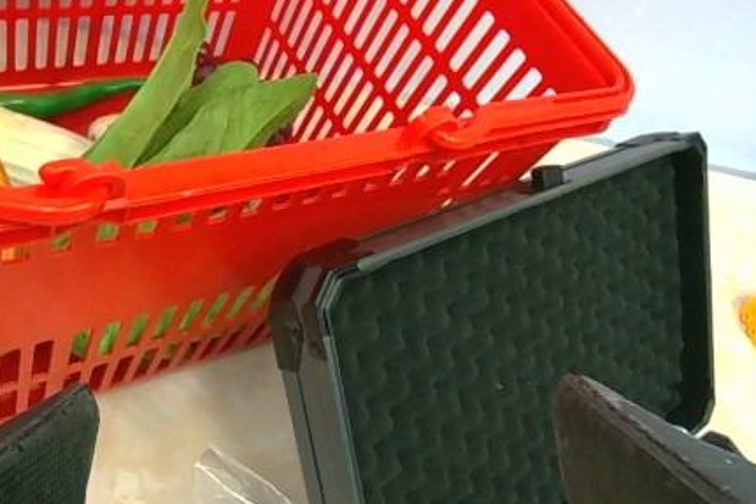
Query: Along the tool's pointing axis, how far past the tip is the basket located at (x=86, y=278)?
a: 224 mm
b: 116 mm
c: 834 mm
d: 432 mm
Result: b
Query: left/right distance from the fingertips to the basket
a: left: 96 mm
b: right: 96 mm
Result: a
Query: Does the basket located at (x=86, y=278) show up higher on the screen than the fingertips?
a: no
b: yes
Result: b
